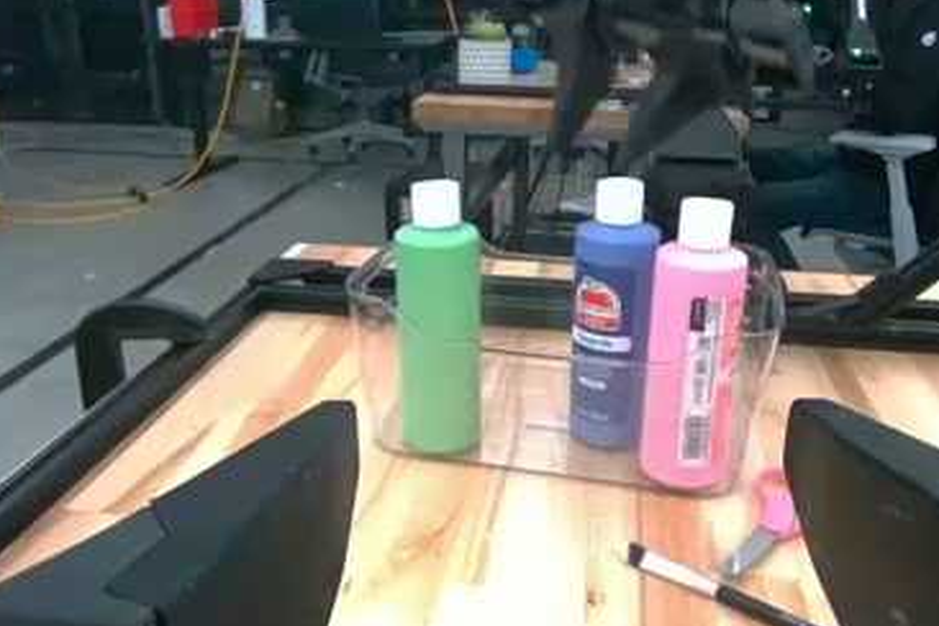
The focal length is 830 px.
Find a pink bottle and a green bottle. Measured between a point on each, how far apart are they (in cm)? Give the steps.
Pink bottle: pixel (701, 268), depth: about 43.3 cm
Green bottle: pixel (439, 245), depth: about 46.0 cm
Difference in the image plane: about 13.9 cm
Depth difference = 46.0 - 43.3 = 2.7 cm
Total distance = sqrt(difference in the image plane^2 + depth difference^2) = sqrt(13.9^2 + 2.7^2) = 14.2 cm
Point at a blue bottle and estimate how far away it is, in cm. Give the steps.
Pixel: (617, 245)
Opposite edges: (596, 444), (624, 179)
Size in pixels = sqrt((624 - 596)^2 + (444 - 179)^2) = 266 px
True size: about 15.4 cm
Distance = focal length * true size / size in pixels = 830 * 15.4 / 266 = 48.1 cm
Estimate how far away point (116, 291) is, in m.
2.972
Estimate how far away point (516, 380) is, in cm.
49.1
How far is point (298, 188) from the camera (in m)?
4.175
